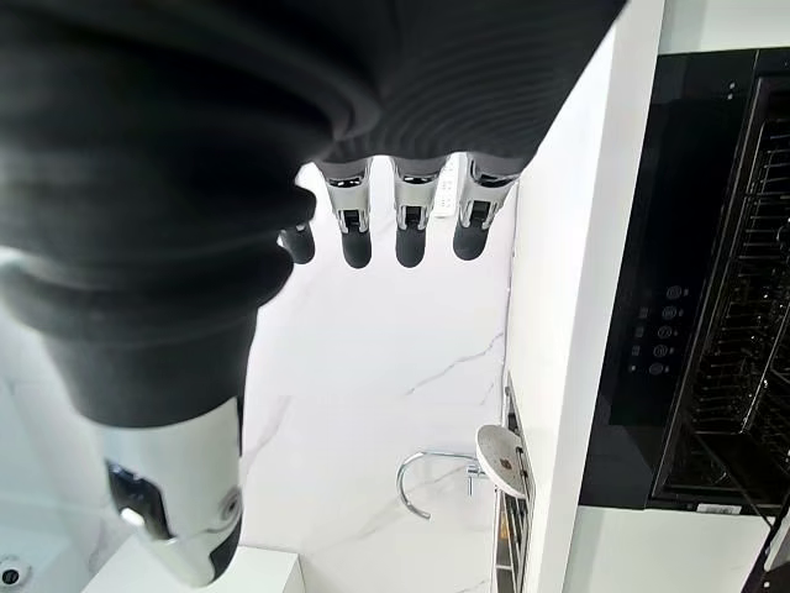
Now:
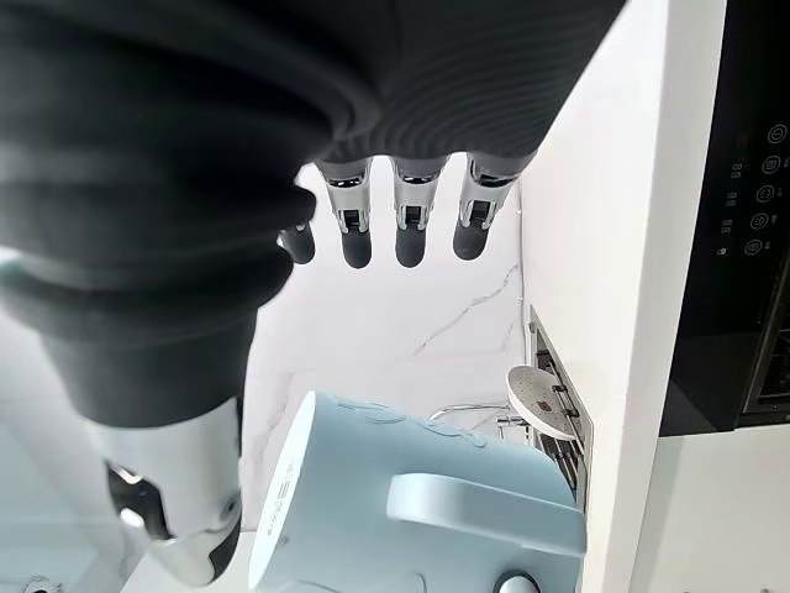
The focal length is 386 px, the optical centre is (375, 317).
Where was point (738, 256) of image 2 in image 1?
[645, 373]
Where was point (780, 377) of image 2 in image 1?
[681, 472]
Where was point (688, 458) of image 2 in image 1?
[607, 531]
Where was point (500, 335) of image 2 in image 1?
[480, 393]
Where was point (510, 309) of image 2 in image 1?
[492, 370]
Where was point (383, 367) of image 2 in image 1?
[371, 405]
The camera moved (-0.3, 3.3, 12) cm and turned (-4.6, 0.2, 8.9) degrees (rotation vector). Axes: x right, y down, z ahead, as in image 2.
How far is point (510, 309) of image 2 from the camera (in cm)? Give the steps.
In image 1: (492, 370)
Lens distortion: small
Without the rotation = (492, 370) rotated by (4.6, -0.2, -8.9) degrees = (494, 320)
Disparity in x = 494 - 510 = -16 px
Pixels from centre = 494 - 375 = 119 px
Depth = (focal length * move right - pixels from centre * move ahead) / disparity = (386 * (-0.3) - 119 * 12) / (-16) = (-115.8 - 1428) / (-16) = -1543.8 / (-16) = 96.5 cm
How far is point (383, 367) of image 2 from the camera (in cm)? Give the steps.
In image 1: (371, 405)
Lens distortion: small
Without the rotation = (371, 405) rotated by (4.6, -0.2, -8.9) degrees = (381, 373)
Disparity in y = 373 - 367 = 6 px, too small to triangulate
Depth by eye: about 111.0 cm
